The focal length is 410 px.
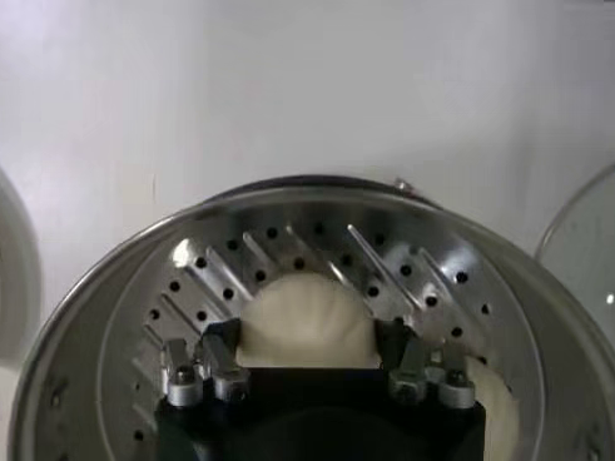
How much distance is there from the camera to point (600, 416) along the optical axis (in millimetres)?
204

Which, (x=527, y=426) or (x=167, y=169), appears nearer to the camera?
(x=527, y=426)

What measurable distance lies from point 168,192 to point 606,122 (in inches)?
15.81

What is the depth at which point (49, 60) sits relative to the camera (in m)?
0.366

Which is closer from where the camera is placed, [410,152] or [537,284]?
[537,284]

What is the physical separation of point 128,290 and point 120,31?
254 mm

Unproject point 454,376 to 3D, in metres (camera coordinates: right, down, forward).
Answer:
(0.056, 0.056, 0.159)

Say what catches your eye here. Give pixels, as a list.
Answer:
- bun [304, 322]

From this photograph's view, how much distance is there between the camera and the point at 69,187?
38.6 centimetres

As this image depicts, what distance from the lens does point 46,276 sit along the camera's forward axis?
402mm

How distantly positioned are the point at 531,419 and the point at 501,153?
0.736 ft

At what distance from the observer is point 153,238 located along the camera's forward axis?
0.176 meters

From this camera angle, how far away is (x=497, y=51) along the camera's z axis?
1.194 feet

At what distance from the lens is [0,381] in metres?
0.424

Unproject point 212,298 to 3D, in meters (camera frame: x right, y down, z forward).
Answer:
(-0.060, 0.043, 0.254)

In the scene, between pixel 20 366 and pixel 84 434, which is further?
pixel 20 366

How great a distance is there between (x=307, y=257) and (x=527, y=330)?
137 millimetres

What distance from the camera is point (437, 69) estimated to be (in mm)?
366
